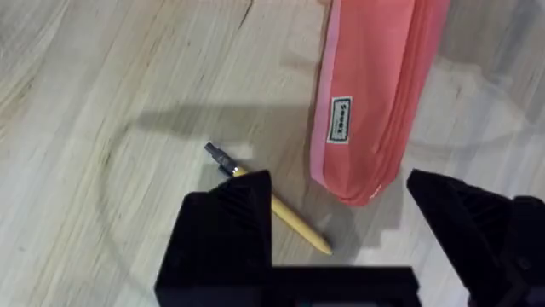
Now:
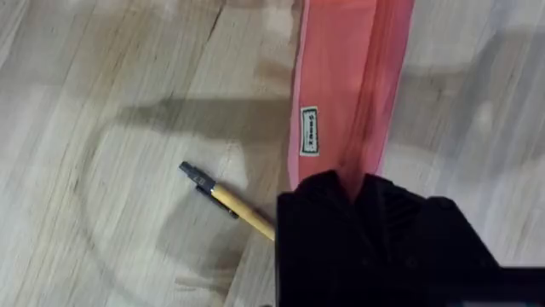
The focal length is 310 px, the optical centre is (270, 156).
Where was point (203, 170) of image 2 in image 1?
[226, 151]
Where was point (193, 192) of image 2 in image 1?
[216, 171]
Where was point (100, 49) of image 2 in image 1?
[138, 32]
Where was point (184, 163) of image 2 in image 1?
[209, 144]
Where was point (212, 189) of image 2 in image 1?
[234, 170]
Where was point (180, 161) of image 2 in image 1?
[206, 142]
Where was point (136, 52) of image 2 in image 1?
[171, 37]
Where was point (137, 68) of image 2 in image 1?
[171, 52]
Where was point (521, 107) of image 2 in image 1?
[540, 109]
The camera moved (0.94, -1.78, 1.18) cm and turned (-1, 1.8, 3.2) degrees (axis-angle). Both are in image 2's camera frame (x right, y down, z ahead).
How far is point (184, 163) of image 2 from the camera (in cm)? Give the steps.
In image 1: (209, 144)
Lens distortion: small
With the camera's turn undone = (209, 144) rotated by (1, -1.8, -3.2) degrees = (198, 142)
Shift in y = 142 - 163 = -21 px
Pixels from centre = 142 - 156 = -14 px
Depth = (focal length * move down - pixels from centre * move ahead) / shift = (310 * (-1.78) - (-14) * 1.18) / (-21) = (-551.8 - (-16.52)) / (-21) = -535.28 / (-21) = 25.5 cm
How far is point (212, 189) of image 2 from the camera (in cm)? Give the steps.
In image 1: (234, 170)
Lens distortion: small
With the camera's turn undone = (234, 170) rotated by (1, -1.8, -3.2) degrees = (225, 167)
Shift in y = 167 - 189 = -22 px
Pixels from centre = 167 - 156 = 11 px
Depth = (focal length * move down - pixels from centre * move ahead) / shift = (310 * (-1.78) - 11 * 1.18) / (-22) = (-551.8 - 12.98) / (-22) = -564.78 / (-22) = 25.7 cm
